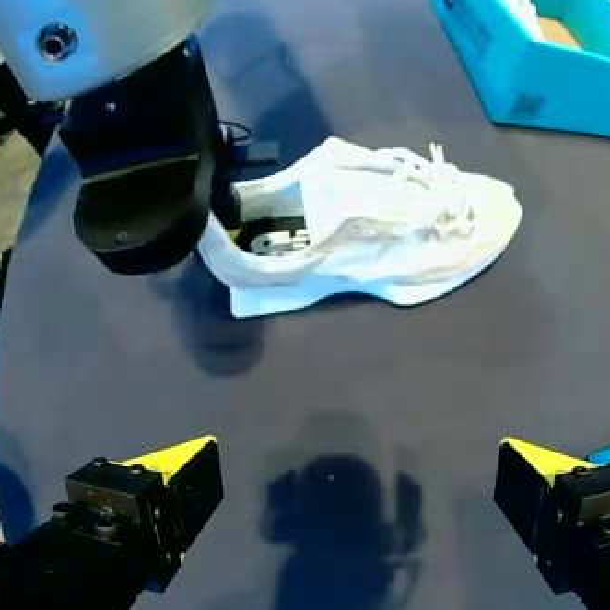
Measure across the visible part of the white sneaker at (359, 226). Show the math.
True size ≈ 12.3 cm
Edges: (354, 144), (364, 295)
Apparent size = sqrt((364 - 354)^2 + (295 - 144)^2) = 151 px
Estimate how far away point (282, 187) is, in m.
0.299
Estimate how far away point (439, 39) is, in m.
0.515
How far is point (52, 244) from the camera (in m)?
0.360
